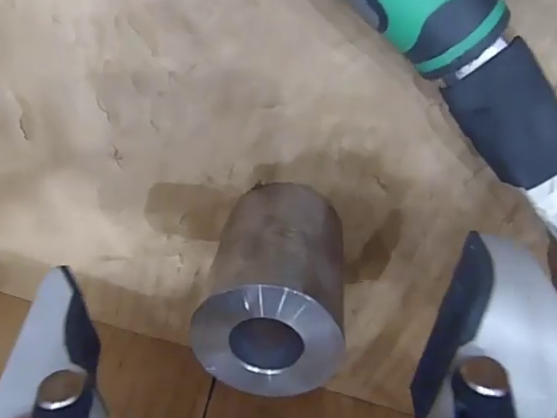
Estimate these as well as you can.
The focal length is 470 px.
Can I get the width of the short metal cylinder at pixel x=269, y=264 (millimeters)? Leave out the unit. 36
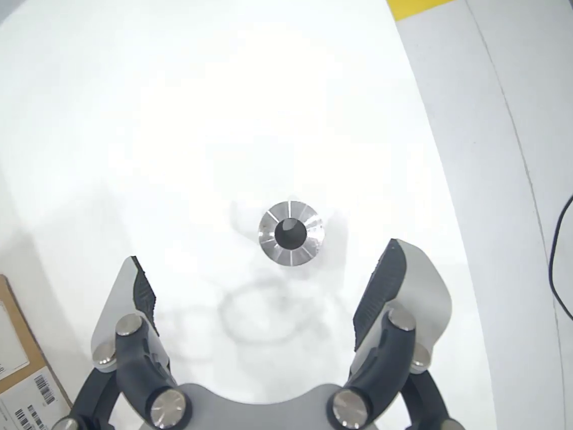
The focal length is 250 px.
Can I get the width of the small metal collet at pixel x=289, y=232 (millimeters)? Leave out the unit. 37
